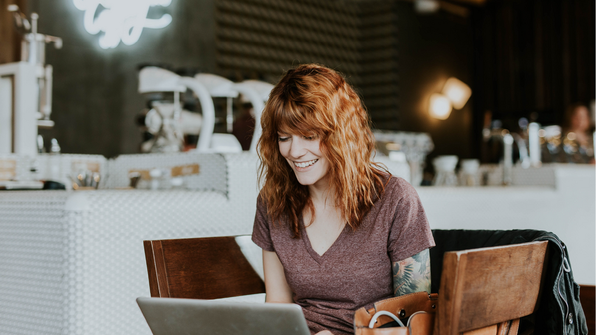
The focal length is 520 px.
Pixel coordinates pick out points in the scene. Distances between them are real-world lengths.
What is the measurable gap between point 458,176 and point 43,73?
258cm

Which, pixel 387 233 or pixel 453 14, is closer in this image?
pixel 387 233

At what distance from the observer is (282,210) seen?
1268mm

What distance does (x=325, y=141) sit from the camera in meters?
1.16

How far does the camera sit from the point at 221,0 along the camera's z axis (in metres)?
5.35

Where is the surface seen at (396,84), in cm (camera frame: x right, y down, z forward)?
(130, -110, 687)

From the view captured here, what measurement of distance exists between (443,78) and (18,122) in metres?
6.40

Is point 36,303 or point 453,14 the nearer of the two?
point 36,303

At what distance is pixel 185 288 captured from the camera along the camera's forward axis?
113 centimetres

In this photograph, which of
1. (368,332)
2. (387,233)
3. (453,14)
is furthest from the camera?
(453,14)

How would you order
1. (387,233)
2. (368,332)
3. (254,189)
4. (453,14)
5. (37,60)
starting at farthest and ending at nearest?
(453,14) > (37,60) > (254,189) > (387,233) > (368,332)

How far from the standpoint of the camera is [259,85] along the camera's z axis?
211 centimetres

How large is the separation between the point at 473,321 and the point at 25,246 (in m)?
1.03

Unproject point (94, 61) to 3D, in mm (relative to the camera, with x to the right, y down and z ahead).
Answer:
(-1519, -789, 3900)

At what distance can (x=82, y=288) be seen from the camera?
45.7 inches

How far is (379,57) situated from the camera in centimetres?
689

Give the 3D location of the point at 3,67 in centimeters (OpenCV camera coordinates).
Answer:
(-130, -44, 232)

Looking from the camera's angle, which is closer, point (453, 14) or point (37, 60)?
point (37, 60)

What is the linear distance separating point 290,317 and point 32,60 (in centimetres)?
204

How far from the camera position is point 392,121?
271 inches

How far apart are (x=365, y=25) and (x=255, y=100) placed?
5.31m

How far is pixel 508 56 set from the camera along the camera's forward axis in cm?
755

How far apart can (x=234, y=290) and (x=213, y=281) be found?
71mm
